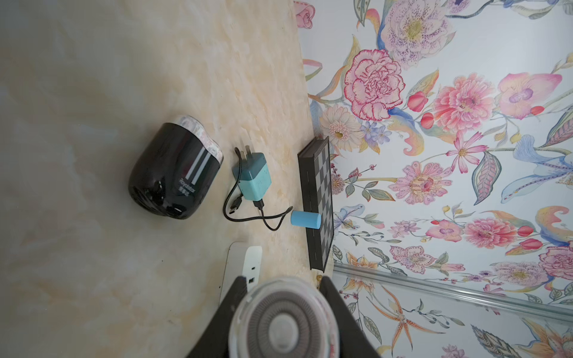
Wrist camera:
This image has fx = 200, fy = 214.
Is the black shaver at 175,170 nearer to the camera than the teal charger at 252,177, or the other way round? Answer in a sentence.
=> In the depth comparison of the teal charger at 252,177 and the black shaver at 175,170, the closer one is the black shaver.
The spot at pixel 405,107 — depth? Answer in a sentence.
=> The spot at pixel 405,107 lies at roughly 475 millimeters from the camera.
How far does the camera sit from the spot at pixel 126,179? Answer in a sentence.
=> The distance between the lens and the spot at pixel 126,179 is 140 millimeters.
How far back from the lens is the spot at pixel 438,290? Answer in a sentence.
=> From the viewpoint of this photo, the spot at pixel 438,290 is 794 millimeters away.
Determine the additional camera distance of the spot at pixel 488,275 over the spot at pixel 333,59. Answer in a sentence.
=> The distance from the camera to the spot at pixel 488,275 exceeds that to the spot at pixel 333,59 by 228 millimeters.
Now find how far the black shaver at 175,170 is from the spot at pixel 126,179. Answer in a sentence.
=> The direct distance between the spot at pixel 126,179 and the black shaver at 175,170 works out to 34 millimeters.
What depth does the camera see the spot at pixel 398,303 at? Answer in a sentence.
=> The spot at pixel 398,303 sits 810 millimeters from the camera.
